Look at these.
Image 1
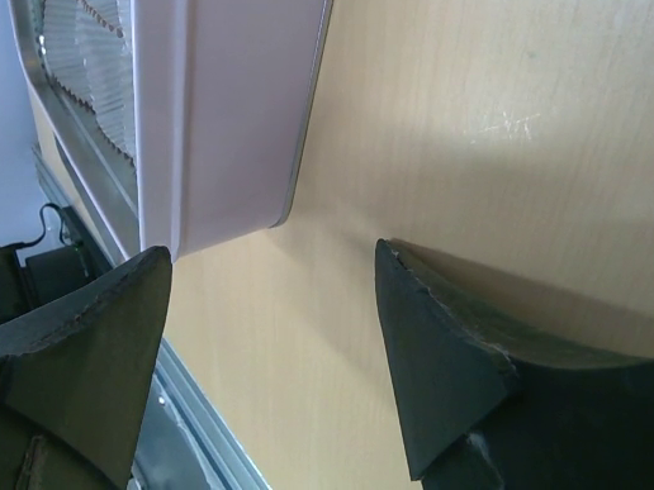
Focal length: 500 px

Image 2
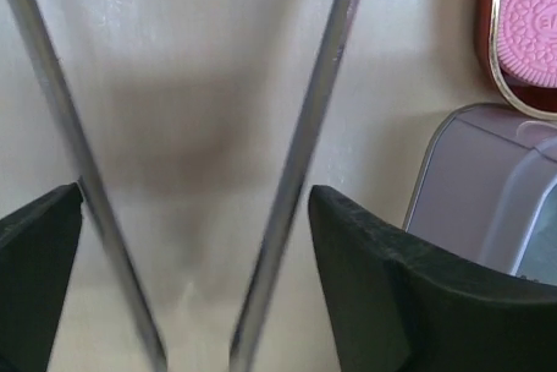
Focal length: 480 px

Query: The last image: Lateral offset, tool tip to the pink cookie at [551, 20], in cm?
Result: Right 12 cm.
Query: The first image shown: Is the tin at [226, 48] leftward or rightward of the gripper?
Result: Left.
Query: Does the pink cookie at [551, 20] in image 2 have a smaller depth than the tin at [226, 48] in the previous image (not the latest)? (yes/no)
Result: No.
